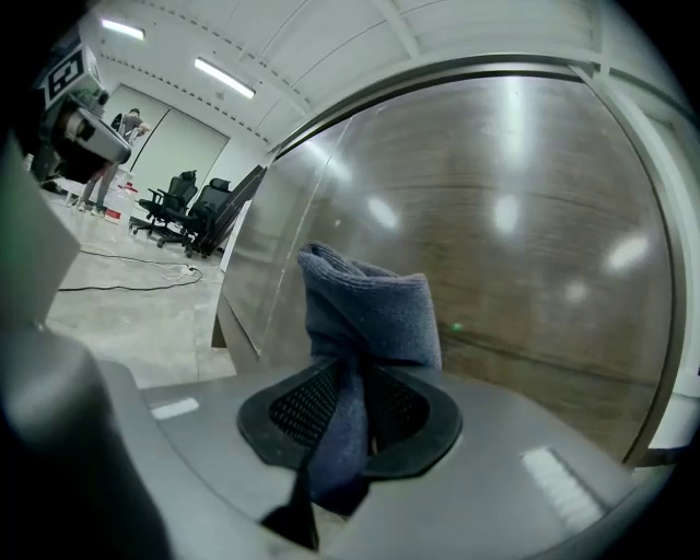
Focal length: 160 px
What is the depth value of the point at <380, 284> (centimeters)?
8 centimeters

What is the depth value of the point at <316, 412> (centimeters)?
7 centimeters

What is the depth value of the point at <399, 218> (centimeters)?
11 centimeters

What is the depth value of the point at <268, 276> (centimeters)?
22 centimeters

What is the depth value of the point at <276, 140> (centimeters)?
259 centimeters

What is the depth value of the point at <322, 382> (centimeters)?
8 centimeters

